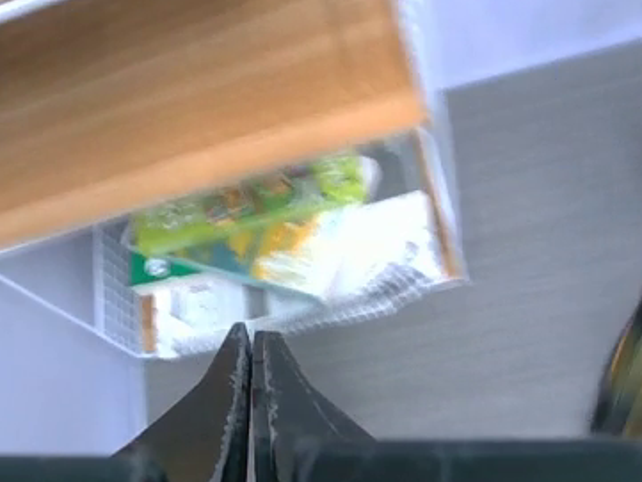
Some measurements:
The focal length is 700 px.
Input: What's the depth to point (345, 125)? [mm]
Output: 386 mm.
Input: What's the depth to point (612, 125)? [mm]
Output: 627 mm.
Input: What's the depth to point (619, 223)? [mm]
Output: 587 mm.
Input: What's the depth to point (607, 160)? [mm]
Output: 613 mm.
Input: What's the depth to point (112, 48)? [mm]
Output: 456 mm.
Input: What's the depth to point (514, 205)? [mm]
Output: 615 mm.
